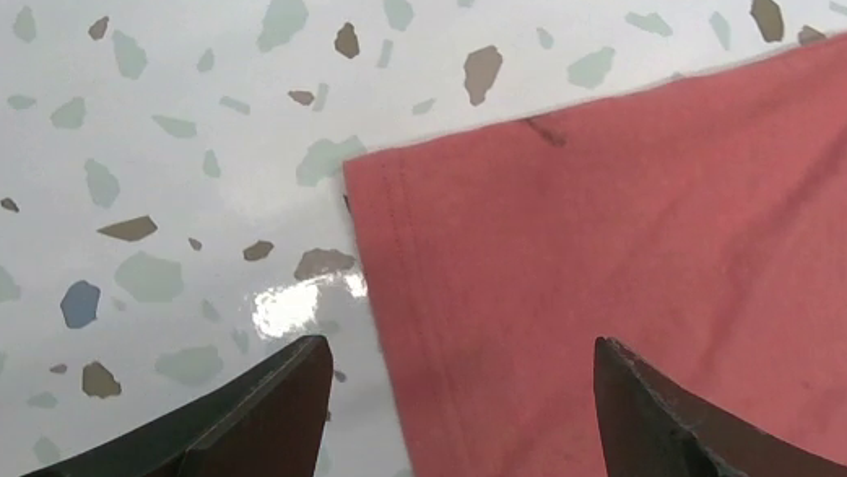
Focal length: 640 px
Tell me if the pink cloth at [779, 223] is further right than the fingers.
Yes.

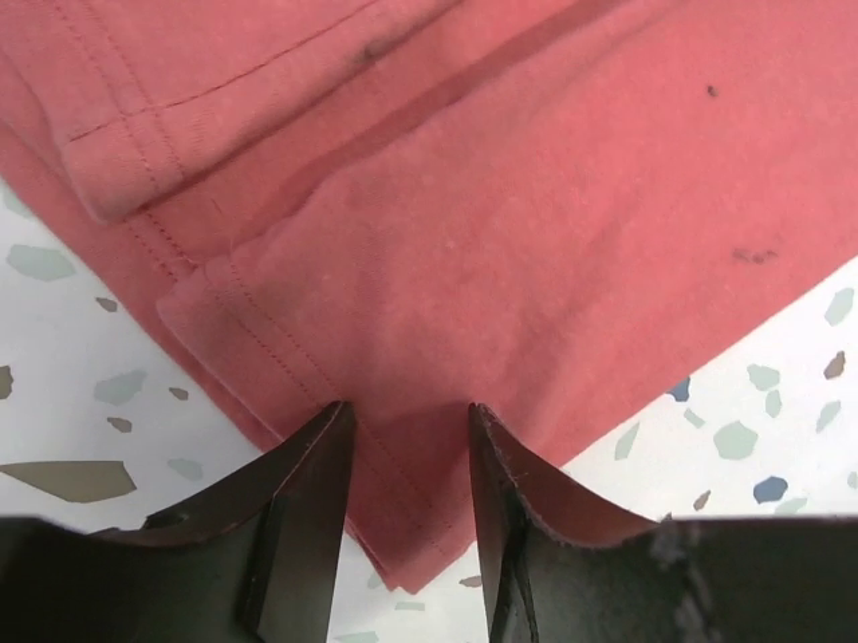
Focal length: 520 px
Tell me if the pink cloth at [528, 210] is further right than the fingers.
Yes.

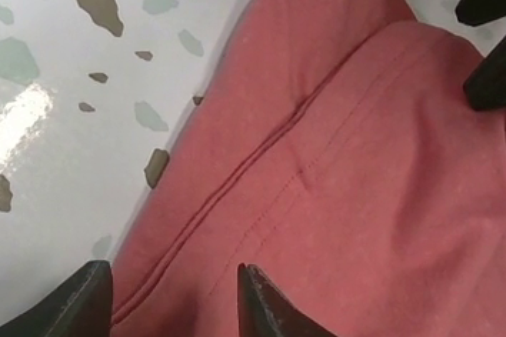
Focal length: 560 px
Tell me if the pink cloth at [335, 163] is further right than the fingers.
Yes.

